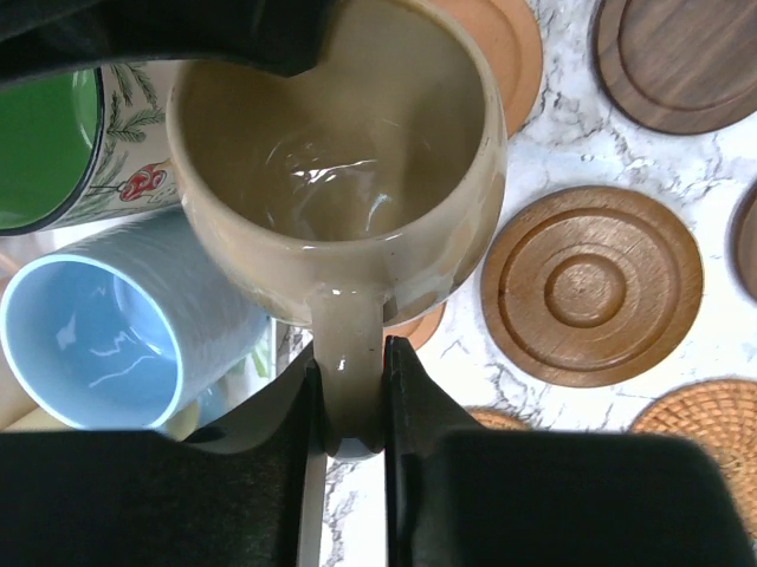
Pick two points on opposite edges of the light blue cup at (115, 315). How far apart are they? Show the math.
Physical span ~ 8.5 cm
Endpoints: (60, 249), (188, 403)
Span in the image = sqrt((188 - 60)**2 + (403 - 249)**2) = 200 px
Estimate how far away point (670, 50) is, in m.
0.21
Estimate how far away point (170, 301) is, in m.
0.20
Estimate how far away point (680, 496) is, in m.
0.03
